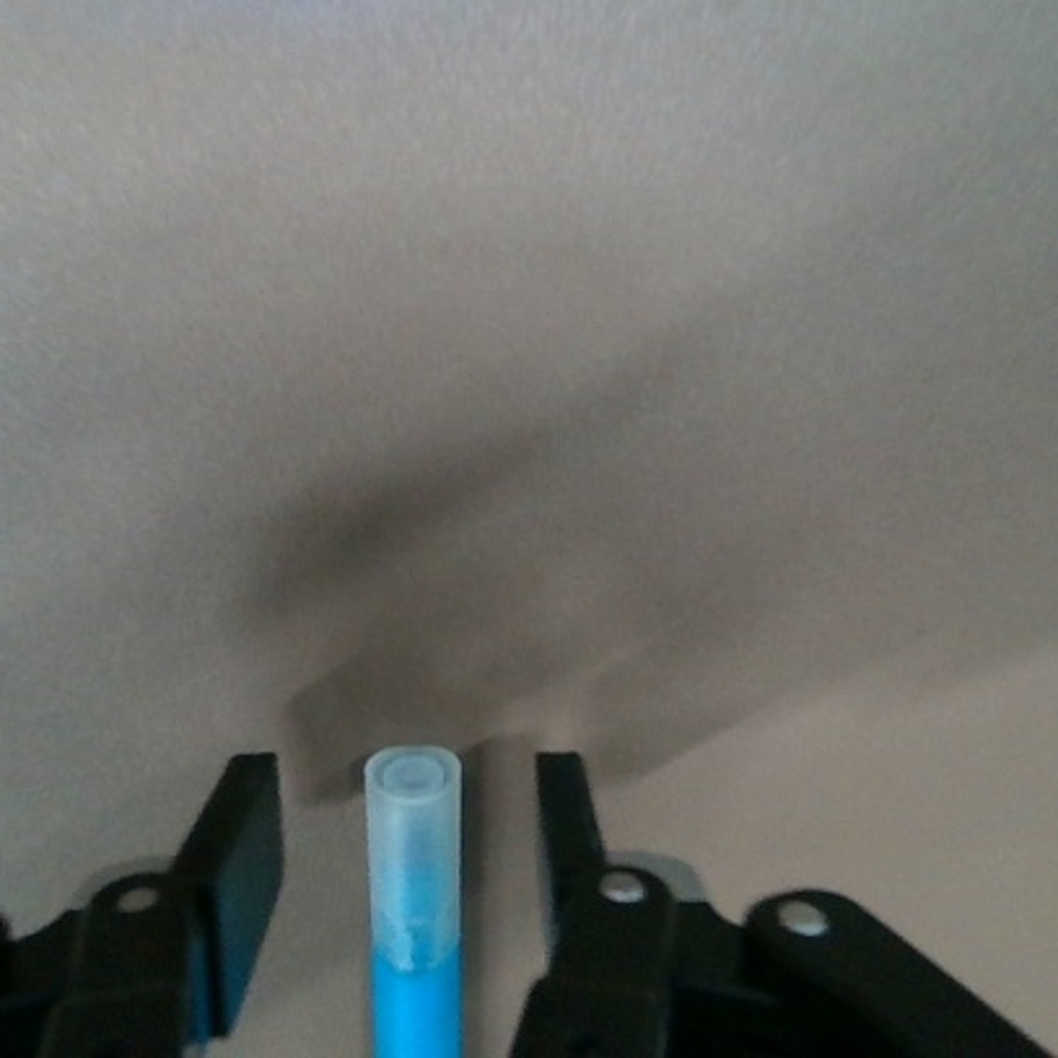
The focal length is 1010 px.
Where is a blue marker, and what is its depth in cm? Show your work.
Pixel: (413, 916)
Opposite edges: (369, 902), (460, 902)
Size in the image = 460 - 369 = 91 px
True size ≈ 1.4 cm
Distance from the camera = focal length · true size / size in the image = 1010 · 1.4 / 91 = 15.5 cm
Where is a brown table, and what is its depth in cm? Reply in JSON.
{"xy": [468, 203], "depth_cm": 13.8}
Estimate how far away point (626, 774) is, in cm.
16.9
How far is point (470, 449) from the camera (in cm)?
14.9
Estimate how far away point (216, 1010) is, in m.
0.12
